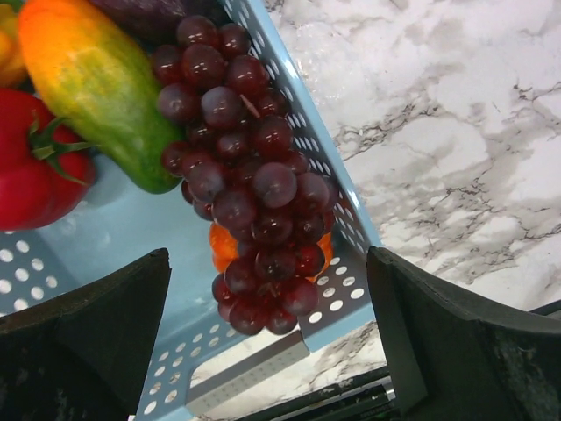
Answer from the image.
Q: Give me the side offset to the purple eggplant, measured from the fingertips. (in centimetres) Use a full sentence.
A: Compared with the fingertips, the purple eggplant sits off to the side by 6.3 centimetres to the left.
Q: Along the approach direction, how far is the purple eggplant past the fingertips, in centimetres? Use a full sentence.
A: Along where the gripper points, the separation between its tips and the purple eggplant is 11.2 centimetres.
